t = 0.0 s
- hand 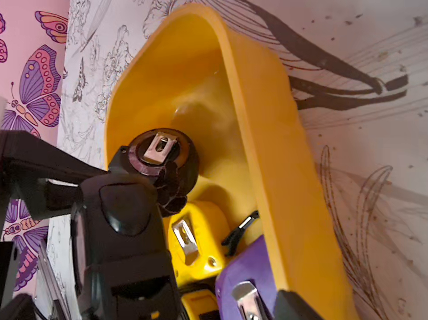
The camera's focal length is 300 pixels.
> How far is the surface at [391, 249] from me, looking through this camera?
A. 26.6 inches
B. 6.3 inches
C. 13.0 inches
B
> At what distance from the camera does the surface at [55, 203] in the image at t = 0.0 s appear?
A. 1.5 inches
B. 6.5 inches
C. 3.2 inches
B
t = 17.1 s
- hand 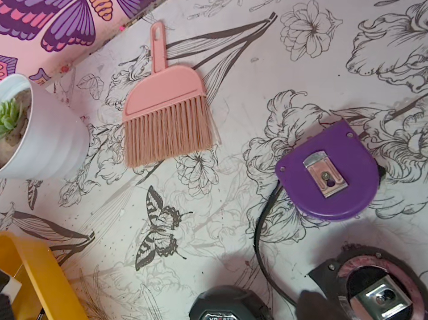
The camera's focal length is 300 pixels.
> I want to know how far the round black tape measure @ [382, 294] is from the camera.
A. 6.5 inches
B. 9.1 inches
B
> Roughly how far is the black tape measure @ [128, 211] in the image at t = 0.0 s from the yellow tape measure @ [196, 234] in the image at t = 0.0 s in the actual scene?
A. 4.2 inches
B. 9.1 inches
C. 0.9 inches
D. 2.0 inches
A
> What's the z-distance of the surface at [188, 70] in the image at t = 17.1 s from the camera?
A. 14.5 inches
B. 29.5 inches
A
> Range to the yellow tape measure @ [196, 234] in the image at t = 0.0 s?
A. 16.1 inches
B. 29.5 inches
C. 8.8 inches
C
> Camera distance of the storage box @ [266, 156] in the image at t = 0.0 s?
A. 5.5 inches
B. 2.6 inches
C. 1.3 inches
A
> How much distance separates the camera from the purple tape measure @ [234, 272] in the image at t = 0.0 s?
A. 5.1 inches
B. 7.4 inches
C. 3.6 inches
B
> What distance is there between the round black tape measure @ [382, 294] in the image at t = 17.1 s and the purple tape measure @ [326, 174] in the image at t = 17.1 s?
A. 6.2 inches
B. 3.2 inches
B
